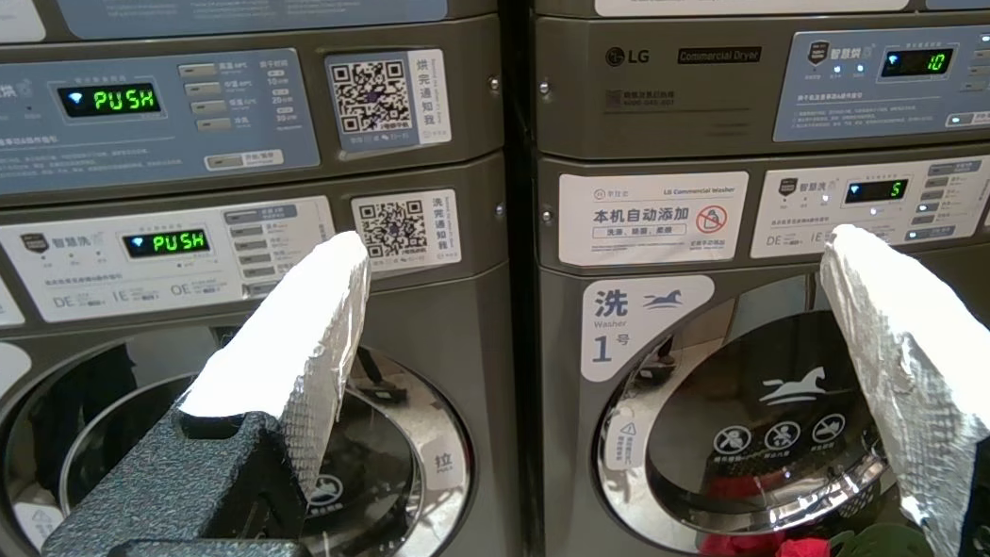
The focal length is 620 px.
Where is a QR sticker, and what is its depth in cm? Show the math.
Pixel: (371, 82)
Opposite edges: (335, 99), (409, 93)
Size in the image = sqrt((409 - 335)**2 + (99 - 93)**2) = 74 px
True size ~ 6.4 cm
Depth = focal length * true size / size in the image = 620 * 6.4 / 74 = 53.6 cm
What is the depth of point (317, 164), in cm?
55.6
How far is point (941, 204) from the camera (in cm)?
67.5
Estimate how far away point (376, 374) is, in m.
0.711
